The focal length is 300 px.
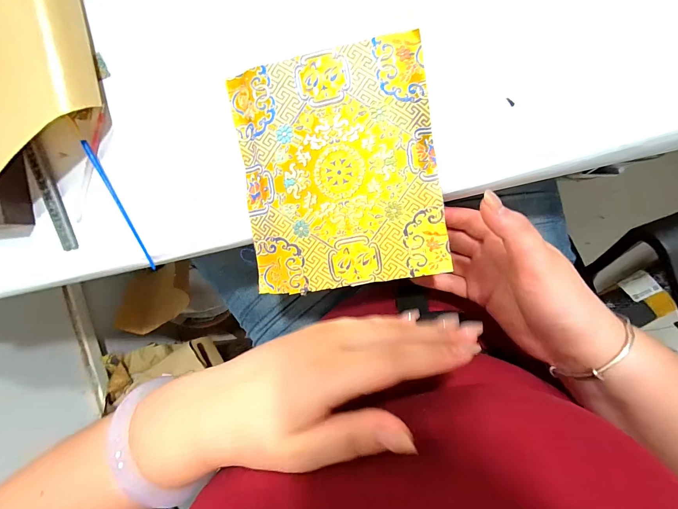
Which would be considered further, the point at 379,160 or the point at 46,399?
the point at 46,399

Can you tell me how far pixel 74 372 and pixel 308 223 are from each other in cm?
72.6

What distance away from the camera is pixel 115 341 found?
0.712m

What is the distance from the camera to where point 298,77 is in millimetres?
245

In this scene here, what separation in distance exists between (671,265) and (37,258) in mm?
678

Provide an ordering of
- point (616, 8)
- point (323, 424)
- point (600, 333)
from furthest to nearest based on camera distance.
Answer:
1. point (616, 8)
2. point (600, 333)
3. point (323, 424)

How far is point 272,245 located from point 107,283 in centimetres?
64.5

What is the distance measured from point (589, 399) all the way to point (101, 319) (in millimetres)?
864

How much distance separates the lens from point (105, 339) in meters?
0.702

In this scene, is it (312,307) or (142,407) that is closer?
(142,407)

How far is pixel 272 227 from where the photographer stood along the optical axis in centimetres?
25.9

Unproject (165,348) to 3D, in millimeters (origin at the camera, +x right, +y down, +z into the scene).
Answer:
(-387, 211, 688)

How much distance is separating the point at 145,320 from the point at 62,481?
0.553 metres

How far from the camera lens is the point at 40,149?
0.278m

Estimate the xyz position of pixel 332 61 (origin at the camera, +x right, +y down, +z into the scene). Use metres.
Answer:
(-0.004, -0.152, 0.241)

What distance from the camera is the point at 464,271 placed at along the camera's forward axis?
0.284 meters

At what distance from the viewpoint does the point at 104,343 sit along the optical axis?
2.296 feet

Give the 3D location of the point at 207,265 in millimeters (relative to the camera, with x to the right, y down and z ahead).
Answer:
(-190, 16, 445)

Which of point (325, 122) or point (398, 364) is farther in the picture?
point (325, 122)

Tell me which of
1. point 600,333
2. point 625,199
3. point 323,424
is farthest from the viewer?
point 625,199

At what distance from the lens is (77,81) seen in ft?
0.839

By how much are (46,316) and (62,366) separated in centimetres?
11.5

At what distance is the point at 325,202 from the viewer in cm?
25.1
